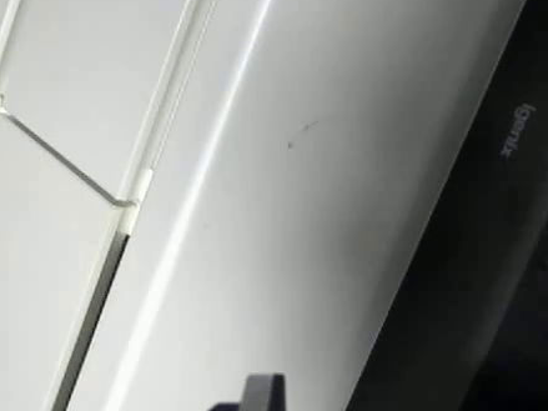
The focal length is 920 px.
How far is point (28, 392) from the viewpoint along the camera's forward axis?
0.49 metres

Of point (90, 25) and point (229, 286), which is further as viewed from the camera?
point (90, 25)

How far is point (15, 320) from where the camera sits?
0.52m

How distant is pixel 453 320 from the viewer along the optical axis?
17.09 inches

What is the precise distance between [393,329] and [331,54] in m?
0.15

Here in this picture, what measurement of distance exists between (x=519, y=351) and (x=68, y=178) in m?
0.26

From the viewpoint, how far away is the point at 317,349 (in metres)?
0.44

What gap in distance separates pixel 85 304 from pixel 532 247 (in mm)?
217

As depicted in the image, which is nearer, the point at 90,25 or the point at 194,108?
the point at 194,108

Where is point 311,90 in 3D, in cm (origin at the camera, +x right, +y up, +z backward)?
(1.7, 4.8, -39.5)

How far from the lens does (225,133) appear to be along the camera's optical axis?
38.0cm

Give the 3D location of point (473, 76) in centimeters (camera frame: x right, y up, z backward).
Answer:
(9.7, 6.2, -44.6)

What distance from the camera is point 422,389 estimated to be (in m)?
0.43

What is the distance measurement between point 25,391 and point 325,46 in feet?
0.82

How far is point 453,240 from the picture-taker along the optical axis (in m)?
0.45

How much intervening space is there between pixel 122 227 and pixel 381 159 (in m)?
0.13

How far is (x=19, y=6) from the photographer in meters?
0.61

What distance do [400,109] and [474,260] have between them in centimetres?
8.1

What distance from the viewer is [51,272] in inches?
19.59

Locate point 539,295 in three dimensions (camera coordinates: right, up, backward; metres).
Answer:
(0.120, -0.040, -0.403)
